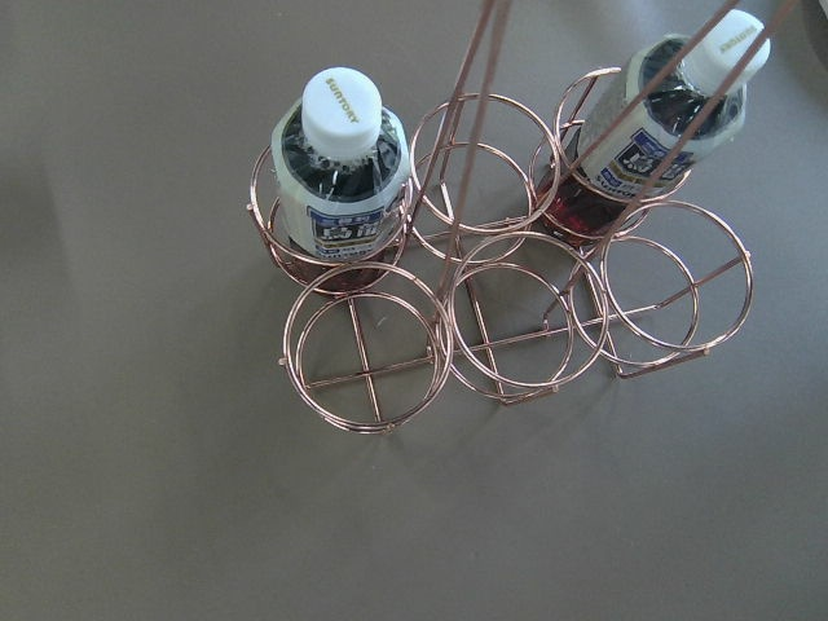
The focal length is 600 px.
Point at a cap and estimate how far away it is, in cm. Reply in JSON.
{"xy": [340, 97], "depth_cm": 22.5}
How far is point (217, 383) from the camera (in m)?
0.41
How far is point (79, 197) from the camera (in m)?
0.43
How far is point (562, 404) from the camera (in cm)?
42.6
